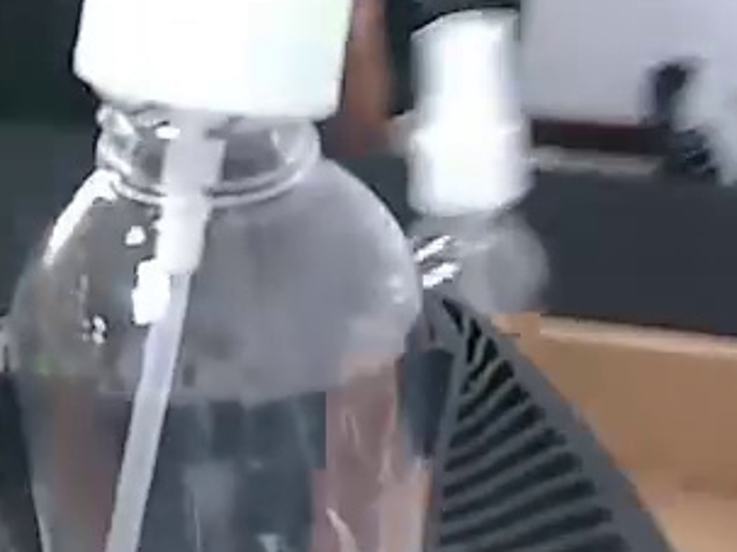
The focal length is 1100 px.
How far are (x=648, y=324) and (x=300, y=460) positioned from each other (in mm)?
323

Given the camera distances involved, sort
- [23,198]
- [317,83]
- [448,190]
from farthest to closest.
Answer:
[23,198] → [448,190] → [317,83]

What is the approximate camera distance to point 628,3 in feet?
5.557

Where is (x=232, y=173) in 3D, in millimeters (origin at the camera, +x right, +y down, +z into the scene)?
(-13, -10, 105)

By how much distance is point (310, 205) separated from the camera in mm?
111

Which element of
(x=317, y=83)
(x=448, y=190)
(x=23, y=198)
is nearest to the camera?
(x=317, y=83)

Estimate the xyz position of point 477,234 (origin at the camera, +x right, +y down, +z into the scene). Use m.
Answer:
(0.027, -0.010, 0.272)

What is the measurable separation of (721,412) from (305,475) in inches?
10.40

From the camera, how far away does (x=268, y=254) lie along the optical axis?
0.109 meters

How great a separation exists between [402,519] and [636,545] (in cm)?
3.9

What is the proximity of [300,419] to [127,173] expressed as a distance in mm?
30

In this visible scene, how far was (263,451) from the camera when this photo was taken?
0.114m

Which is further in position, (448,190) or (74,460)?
(448,190)

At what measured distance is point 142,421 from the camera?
111 millimetres

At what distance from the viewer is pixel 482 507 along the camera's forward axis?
100mm

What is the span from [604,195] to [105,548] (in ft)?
1.299

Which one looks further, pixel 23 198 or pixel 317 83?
pixel 23 198

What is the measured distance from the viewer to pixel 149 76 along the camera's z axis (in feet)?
0.310

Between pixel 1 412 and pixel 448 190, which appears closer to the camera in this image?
pixel 1 412

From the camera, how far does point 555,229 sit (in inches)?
18.40

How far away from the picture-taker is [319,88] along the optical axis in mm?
100

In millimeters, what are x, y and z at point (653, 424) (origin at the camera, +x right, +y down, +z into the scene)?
(88, 45, 363)

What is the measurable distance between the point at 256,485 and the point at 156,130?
39mm
